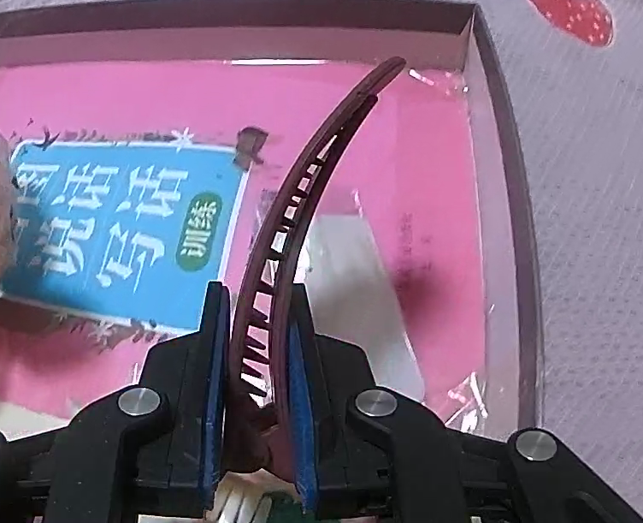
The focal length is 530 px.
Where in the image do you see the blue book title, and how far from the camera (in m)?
(122, 224), 0.199 m

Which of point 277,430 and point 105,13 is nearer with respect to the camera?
point 277,430

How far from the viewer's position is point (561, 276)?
0.183 metres

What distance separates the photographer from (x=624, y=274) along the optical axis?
0.591 ft

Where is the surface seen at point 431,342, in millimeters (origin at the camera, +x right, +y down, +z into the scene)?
(37, 28, 175)

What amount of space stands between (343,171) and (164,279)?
0.273 ft

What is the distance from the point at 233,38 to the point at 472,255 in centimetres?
15.5

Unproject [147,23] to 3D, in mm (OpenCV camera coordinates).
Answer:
(-88, -120, 238)

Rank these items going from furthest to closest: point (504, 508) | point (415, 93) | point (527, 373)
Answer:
point (415, 93), point (527, 373), point (504, 508)

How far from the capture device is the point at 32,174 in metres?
0.216

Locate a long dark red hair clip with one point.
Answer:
(310, 199)

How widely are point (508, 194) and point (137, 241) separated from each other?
0.455ft

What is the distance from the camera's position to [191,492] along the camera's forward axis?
68 mm

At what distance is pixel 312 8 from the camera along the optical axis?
0.743 feet

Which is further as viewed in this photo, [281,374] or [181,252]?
[181,252]

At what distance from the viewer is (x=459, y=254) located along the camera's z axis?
19.2 centimetres

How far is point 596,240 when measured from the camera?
0.188 m

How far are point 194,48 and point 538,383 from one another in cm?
22.0

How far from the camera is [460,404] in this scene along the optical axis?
0.163 meters
